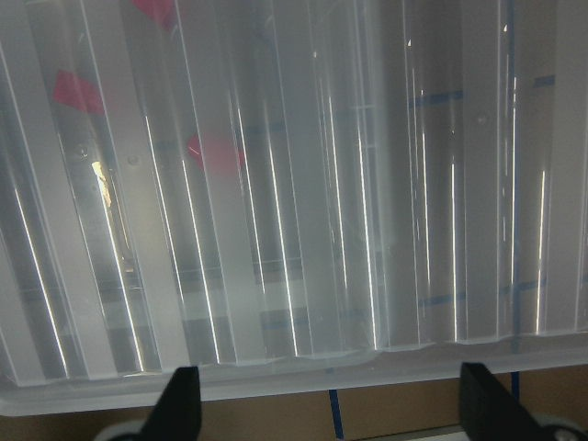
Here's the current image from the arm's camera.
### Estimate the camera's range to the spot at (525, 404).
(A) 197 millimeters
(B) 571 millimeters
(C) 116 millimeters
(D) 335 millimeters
B

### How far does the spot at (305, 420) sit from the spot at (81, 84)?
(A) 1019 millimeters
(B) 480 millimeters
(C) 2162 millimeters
B

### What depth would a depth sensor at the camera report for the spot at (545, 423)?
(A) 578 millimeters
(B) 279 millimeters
A

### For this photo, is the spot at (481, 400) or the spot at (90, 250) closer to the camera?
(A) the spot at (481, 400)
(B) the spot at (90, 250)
A

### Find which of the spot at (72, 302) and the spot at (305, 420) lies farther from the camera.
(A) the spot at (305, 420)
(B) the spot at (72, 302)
A

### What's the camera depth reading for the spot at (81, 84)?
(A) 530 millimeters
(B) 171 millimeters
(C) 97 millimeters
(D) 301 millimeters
D

